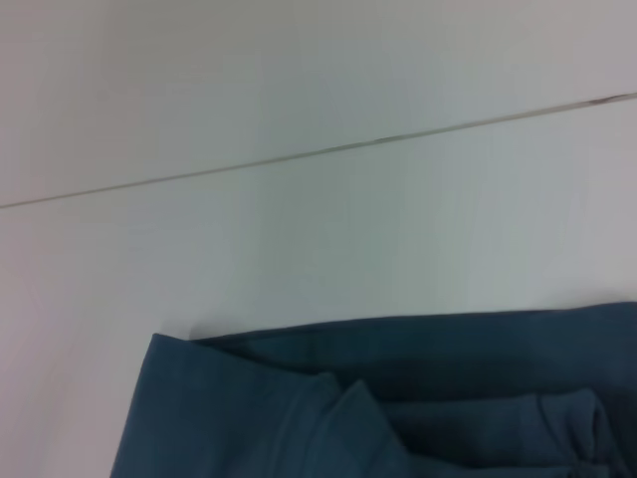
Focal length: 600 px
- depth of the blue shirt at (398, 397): 28 centimetres
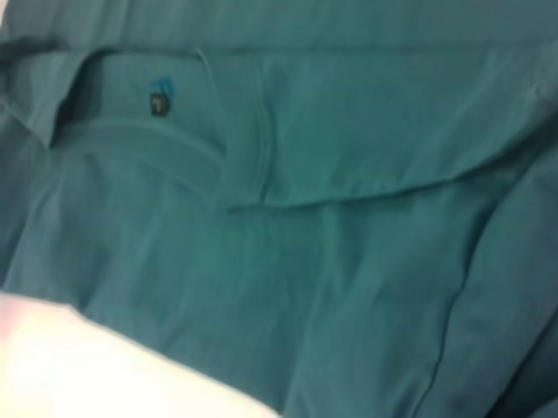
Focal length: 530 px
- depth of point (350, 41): 28 centimetres
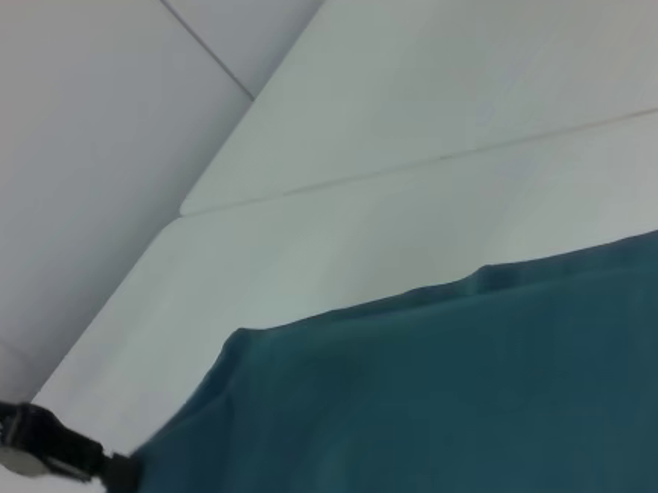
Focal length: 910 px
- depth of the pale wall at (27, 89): 94 centimetres
